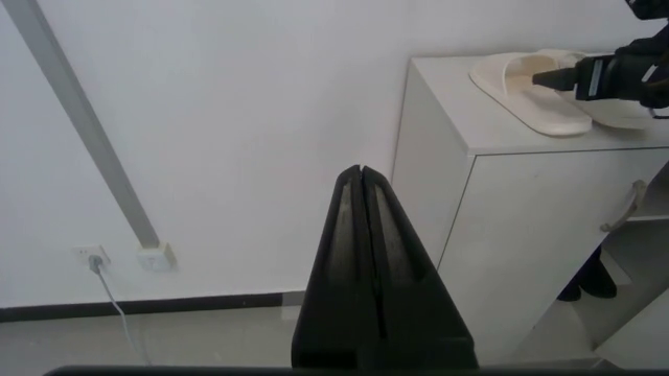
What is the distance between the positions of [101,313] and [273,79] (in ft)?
2.742

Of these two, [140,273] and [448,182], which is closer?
[448,182]

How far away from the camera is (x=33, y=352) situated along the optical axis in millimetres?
877

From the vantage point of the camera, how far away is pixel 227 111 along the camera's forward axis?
23.20 inches

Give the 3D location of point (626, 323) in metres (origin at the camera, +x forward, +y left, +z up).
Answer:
(0.681, -0.600, -0.266)

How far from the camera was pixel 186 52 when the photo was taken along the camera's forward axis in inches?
20.56

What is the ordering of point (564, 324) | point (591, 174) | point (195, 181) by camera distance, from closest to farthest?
point (591, 174) < point (195, 181) < point (564, 324)

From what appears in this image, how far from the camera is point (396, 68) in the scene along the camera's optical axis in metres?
0.568

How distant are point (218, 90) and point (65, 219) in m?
0.463

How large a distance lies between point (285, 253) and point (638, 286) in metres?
0.740

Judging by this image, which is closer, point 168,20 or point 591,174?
point 591,174

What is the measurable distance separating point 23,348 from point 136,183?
25.08 inches

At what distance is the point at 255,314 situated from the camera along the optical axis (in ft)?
3.151

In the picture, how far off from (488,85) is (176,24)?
1.476ft

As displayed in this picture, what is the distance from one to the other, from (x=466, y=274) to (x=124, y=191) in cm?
64.1

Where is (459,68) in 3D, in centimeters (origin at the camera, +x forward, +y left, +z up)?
(51.3, -19.3, 18.9)

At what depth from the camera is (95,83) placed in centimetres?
53.9

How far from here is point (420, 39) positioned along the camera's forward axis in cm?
54.5

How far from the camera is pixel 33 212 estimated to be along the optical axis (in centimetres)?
69.2

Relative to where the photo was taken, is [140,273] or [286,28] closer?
[286,28]

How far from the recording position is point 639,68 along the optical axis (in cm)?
31.1

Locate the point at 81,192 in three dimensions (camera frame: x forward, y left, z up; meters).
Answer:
(0.669, 0.499, 0.000)

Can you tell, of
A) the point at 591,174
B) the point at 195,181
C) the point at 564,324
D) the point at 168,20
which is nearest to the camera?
the point at 591,174
